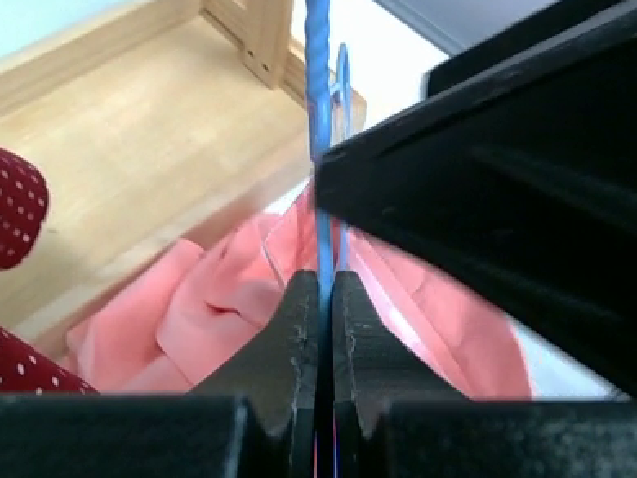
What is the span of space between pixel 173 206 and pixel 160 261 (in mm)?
83

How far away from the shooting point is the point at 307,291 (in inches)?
5.11

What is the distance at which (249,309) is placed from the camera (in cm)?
48.3

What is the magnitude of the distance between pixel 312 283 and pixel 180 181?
45.0cm

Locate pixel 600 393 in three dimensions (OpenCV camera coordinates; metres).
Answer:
(0.232, 0.127, 0.523)

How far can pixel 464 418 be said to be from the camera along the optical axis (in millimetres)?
35

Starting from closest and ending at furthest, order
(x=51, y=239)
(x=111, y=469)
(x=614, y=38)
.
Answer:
(x=111, y=469), (x=614, y=38), (x=51, y=239)

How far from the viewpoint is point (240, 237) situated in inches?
20.70

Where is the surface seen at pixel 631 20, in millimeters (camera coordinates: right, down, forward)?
(46, -32, 90)

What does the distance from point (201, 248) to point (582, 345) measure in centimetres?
40.7

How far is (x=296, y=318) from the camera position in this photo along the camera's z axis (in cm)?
11.2

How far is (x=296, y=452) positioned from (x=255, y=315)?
17.32 inches

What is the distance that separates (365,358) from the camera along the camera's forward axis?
0.310 ft

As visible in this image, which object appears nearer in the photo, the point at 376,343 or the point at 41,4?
the point at 376,343

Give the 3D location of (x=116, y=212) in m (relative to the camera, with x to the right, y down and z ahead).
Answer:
(-0.169, -0.023, 0.542)

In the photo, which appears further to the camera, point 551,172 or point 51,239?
point 51,239

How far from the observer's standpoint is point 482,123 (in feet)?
0.369

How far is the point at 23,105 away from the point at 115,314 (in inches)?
10.00

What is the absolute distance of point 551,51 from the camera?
101 millimetres

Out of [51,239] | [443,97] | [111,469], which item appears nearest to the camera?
[111,469]

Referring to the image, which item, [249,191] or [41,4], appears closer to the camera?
[249,191]

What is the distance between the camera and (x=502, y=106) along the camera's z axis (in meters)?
0.109

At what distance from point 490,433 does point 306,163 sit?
544 millimetres
